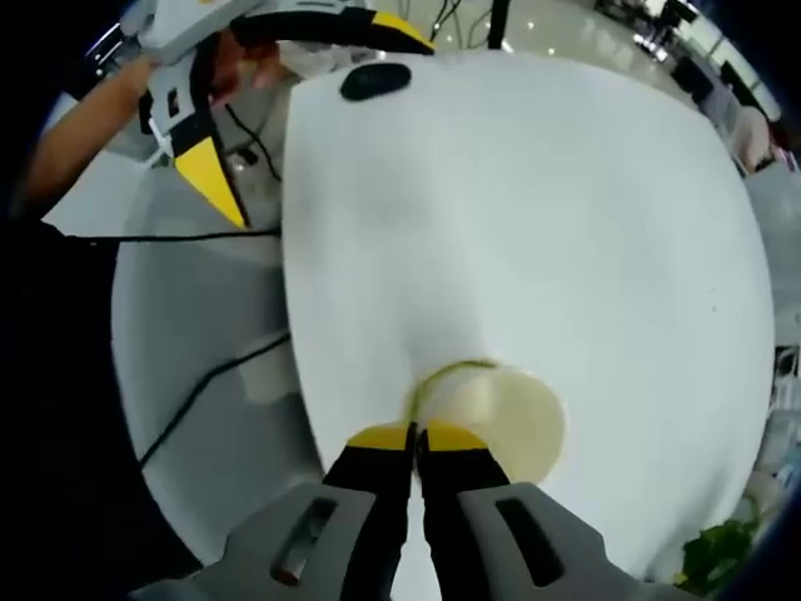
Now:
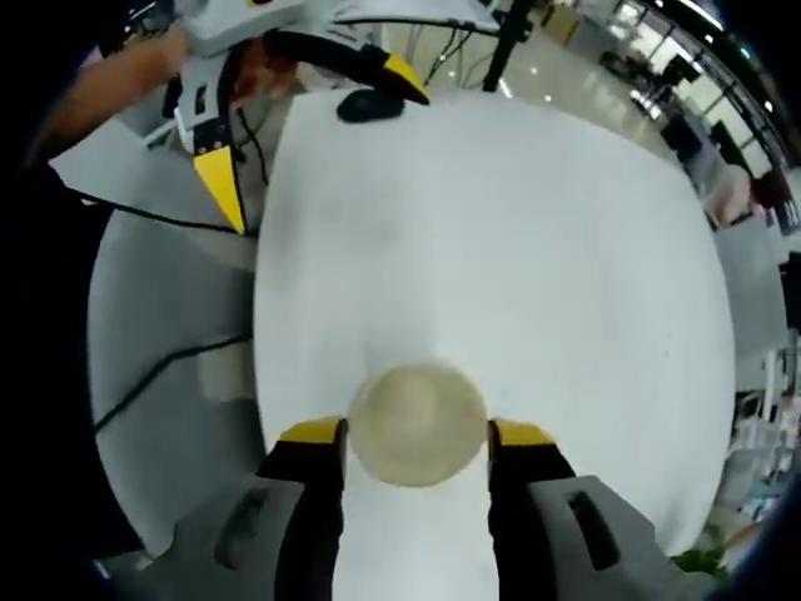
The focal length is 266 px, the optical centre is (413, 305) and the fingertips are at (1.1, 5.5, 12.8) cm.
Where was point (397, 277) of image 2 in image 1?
[431, 260]
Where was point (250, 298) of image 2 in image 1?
[284, 300]
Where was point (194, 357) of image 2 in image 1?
[234, 369]
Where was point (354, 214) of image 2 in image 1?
[378, 197]
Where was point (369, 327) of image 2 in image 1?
[410, 318]
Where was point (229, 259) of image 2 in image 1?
[254, 264]
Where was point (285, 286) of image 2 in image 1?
[315, 284]
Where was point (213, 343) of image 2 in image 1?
[252, 352]
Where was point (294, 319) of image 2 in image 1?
[332, 317]
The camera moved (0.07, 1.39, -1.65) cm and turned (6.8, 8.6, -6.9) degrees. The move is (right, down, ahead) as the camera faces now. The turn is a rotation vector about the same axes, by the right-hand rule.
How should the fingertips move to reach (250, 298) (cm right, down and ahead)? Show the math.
Same point in image 1: (284, 300)
Lens distortion: too large to triangulate
Depth ~ 27.2 cm
Right of the camera ~ -19.1 cm
Down from the camera ~ -0.8 cm
From the fingertips = (right, down, depth) - fingertips = (-19.1, -0.8, 27.2) - (1.1, 5.5, 12.8) = (-20.2, -6.3, 14.4) cm
Between the fingers? no
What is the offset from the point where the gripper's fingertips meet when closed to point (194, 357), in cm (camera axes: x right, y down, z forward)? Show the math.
Same point in image 1: (234, 369)
Lens distortion: too large to triangulate
Depth ~ 19.4 cm
Right of the camera ~ -21.7 cm
Down from the camera ~ 5.2 cm
From the fingertips = (right, down, depth) - fingertips = (-21.7, 5.2, 19.4) - (1.1, 5.5, 12.8) = (-22.8, -0.3, 6.6) cm
Between the fingers? no
